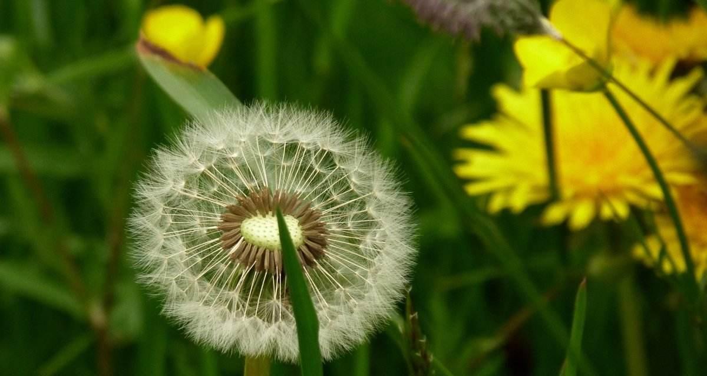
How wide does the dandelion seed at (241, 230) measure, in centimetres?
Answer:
4.6 cm.
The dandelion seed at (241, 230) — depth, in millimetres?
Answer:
200 mm.
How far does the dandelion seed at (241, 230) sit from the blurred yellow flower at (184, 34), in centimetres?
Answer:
5.1 cm.
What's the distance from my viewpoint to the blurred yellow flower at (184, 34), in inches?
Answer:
9.2 in.
